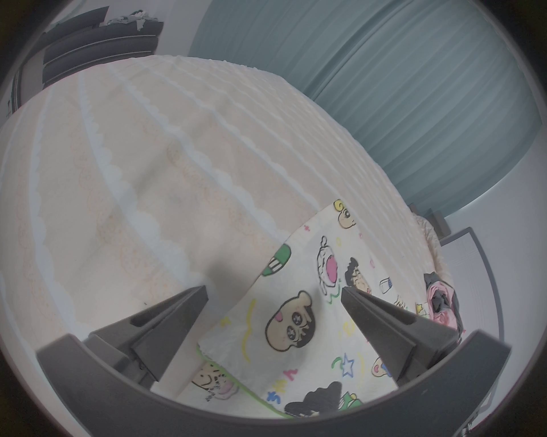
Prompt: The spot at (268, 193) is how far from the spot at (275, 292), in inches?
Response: approx. 3.7 inches

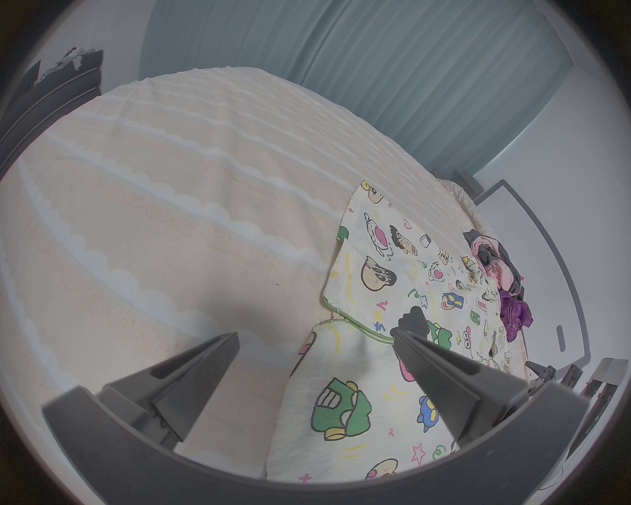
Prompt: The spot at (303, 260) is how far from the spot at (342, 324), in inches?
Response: approx. 2.4 inches

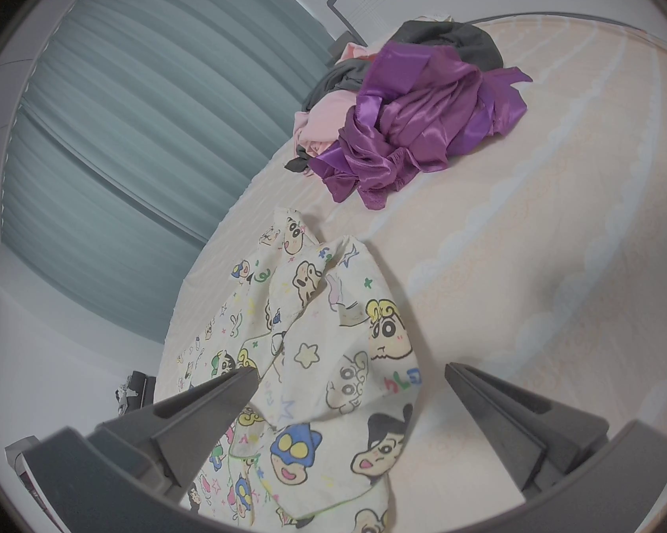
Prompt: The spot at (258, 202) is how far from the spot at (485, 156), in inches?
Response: approx. 25.0 inches

